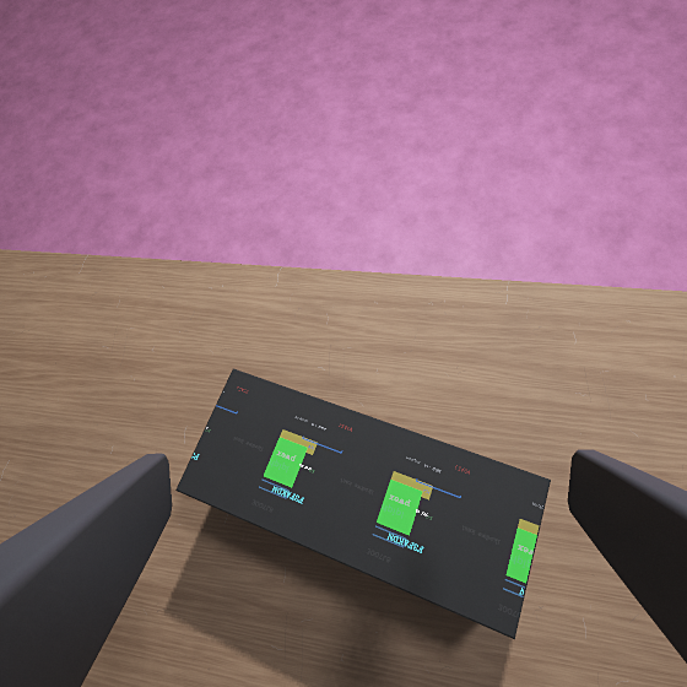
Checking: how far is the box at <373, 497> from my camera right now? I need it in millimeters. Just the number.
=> 225
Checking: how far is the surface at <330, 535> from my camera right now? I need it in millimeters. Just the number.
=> 221
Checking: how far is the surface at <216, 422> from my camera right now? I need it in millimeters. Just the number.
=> 249
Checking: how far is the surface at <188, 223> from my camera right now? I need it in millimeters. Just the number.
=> 1251
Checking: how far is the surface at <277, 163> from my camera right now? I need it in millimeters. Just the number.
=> 1287
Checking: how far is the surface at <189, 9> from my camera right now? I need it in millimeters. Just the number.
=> 1589
